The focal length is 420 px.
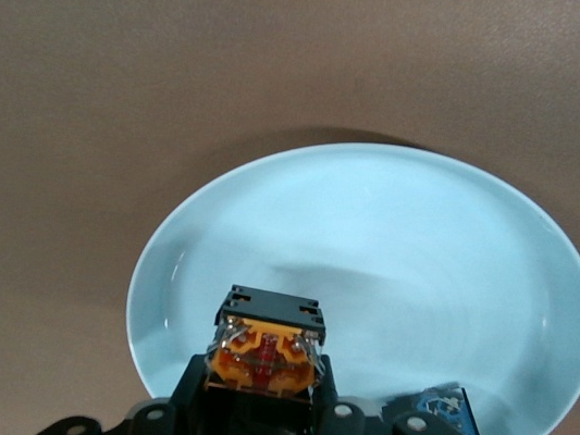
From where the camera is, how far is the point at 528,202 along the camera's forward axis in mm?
134

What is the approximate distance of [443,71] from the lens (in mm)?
136

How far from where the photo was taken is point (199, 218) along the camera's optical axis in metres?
0.16

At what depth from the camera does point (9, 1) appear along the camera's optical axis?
140 millimetres

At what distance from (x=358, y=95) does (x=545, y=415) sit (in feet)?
0.51

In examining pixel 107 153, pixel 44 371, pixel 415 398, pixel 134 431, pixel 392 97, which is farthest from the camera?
pixel 44 371

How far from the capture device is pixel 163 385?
0.19m

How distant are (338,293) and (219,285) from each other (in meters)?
0.05

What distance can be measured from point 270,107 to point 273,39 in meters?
0.02

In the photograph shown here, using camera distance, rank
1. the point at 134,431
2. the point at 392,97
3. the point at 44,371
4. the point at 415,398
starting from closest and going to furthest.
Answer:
the point at 134,431
the point at 392,97
the point at 415,398
the point at 44,371

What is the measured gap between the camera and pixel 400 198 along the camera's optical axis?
153mm

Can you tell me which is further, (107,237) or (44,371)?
(44,371)

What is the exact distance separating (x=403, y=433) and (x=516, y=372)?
106mm

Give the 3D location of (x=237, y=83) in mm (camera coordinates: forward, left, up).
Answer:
(145, 18, 46)

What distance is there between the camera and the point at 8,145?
0.17 metres

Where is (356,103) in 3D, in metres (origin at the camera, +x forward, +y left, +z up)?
(0.143, -0.023, 0.039)

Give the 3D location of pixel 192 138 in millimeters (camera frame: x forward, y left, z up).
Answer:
(155, 36, 29)

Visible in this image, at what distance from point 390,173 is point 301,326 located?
6.1cm

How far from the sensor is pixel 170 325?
188 millimetres

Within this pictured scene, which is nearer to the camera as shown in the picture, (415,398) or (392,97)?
(392,97)

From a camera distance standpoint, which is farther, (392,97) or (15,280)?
(15,280)

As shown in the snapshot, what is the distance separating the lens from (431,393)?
195 mm

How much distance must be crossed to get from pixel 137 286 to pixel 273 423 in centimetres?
7.6
